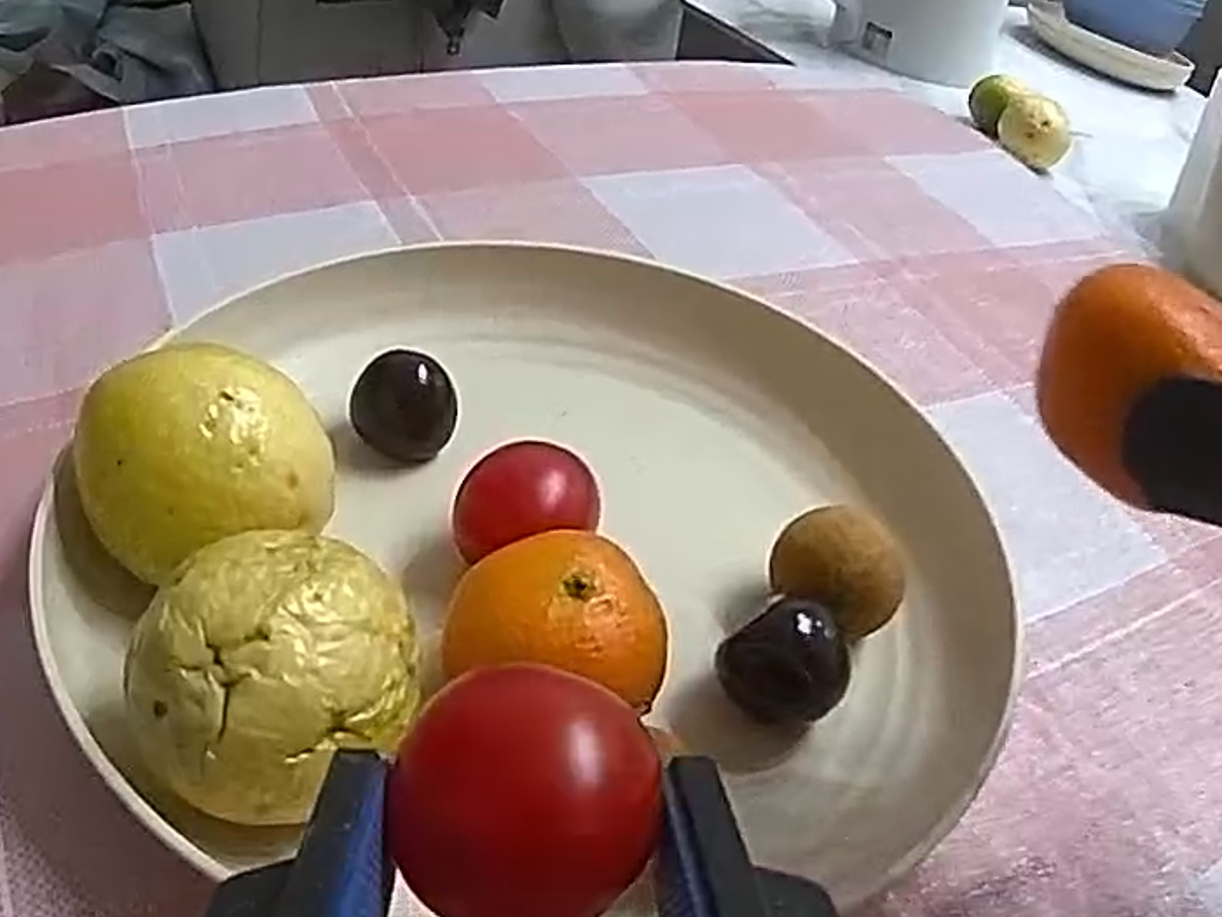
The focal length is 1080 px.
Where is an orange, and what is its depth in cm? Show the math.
Location: (556, 596)
Edges: (454, 594), (666, 629)
Size in the image = √((666 − 454)² + (629 − 594)²) = 215 px
Real size ≈ 4.4 cm
Distance from the camera = focal length × real size / size in the image = 1080 × 4.4 / 215 = 22.1 cm
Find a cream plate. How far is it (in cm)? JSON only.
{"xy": [711, 414], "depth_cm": 31.9}
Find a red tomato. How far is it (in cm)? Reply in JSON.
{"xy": [528, 778], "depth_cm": 11.5}
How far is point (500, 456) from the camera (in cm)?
25.7
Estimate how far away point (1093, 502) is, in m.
0.319
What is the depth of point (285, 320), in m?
0.307
